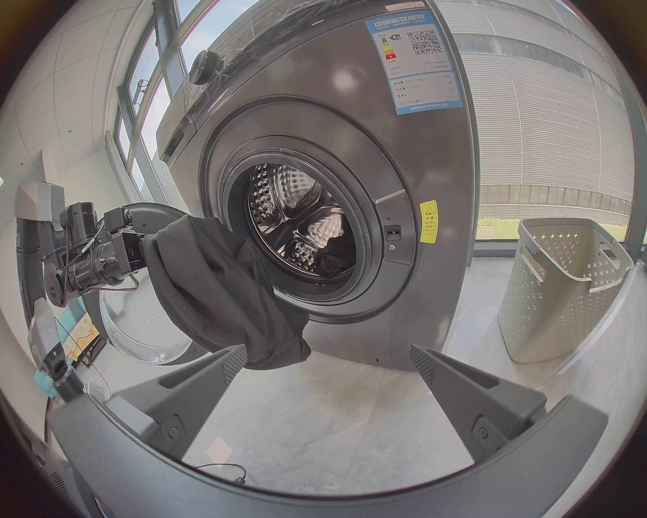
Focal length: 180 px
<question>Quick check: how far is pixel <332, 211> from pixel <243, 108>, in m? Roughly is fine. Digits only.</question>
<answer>0.42</answer>
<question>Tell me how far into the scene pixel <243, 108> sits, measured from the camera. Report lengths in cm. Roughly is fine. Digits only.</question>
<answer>18</answer>
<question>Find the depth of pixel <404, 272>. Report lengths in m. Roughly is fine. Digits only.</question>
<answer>0.25</answer>
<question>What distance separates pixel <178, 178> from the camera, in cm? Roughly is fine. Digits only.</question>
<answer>34</answer>
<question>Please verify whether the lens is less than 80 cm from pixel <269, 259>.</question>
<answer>Yes.</answer>
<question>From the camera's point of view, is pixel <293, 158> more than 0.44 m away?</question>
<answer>No.</answer>
